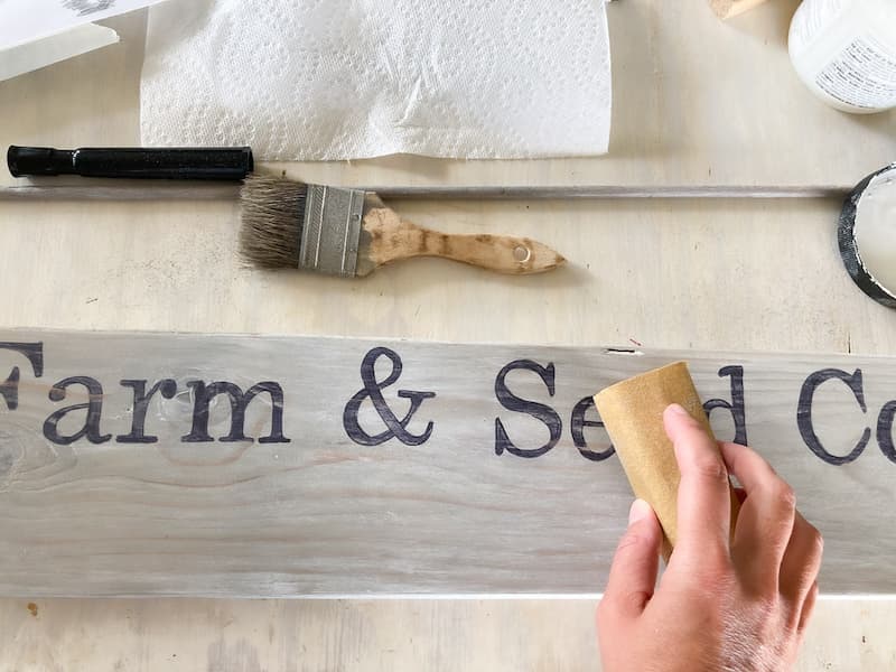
From where the picture was taken, the spot at [698, 58] is about 60.1 cm away.
The camera is separated from the rolled sandpaper by 47.9 cm.
The camera sees the paint brush at a depth of 54.4 cm.
The photo places the spot at [464, 198] at a depth of 57.1 cm.
In this image, the depth of the spot at [375, 261] is roughly 54.8 cm.
The spot at [665, 394] appears at a camera distance of 48.4 cm.
